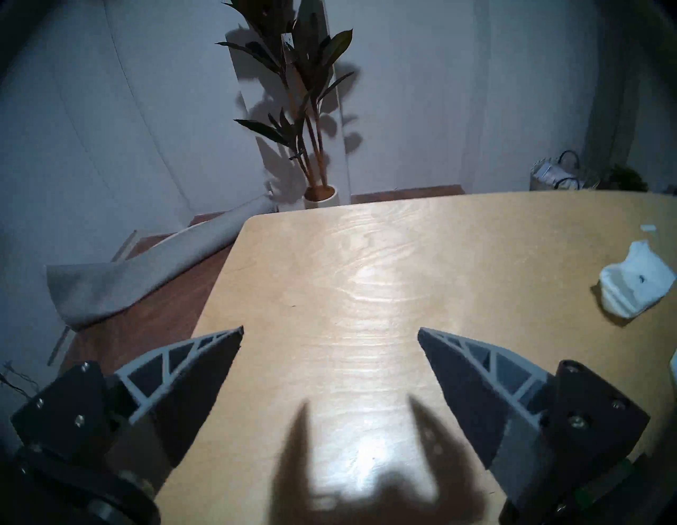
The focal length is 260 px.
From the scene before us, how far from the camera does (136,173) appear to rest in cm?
155.5

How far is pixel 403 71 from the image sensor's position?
1316 mm

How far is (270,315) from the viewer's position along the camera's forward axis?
0.29 meters

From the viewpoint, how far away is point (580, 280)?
249 millimetres

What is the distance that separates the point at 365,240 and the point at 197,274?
4.756ft

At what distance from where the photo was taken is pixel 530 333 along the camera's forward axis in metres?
0.22

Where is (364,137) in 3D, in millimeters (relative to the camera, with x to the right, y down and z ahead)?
(198, -783, 1593)

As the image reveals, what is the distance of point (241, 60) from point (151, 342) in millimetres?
1490

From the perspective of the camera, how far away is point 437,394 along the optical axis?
0.664ft

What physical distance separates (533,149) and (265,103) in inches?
62.69

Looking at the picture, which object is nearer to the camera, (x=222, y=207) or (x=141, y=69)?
(x=141, y=69)

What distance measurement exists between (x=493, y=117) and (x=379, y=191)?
0.84 meters

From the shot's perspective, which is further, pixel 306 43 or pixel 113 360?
pixel 113 360

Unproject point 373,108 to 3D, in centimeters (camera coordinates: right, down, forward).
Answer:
(23.9, -90.9, 147.0)

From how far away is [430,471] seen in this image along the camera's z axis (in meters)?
0.16

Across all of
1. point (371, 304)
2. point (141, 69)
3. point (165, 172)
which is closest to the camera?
point (371, 304)

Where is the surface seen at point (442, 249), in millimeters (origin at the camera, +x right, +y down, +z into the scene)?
(138, -14, 319)

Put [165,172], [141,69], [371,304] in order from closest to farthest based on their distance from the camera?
[371,304] < [141,69] < [165,172]

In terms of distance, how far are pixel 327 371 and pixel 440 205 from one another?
295 millimetres

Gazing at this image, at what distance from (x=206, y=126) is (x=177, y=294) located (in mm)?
1060

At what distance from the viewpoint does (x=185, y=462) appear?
18.7cm

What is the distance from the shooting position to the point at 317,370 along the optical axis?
0.23 m
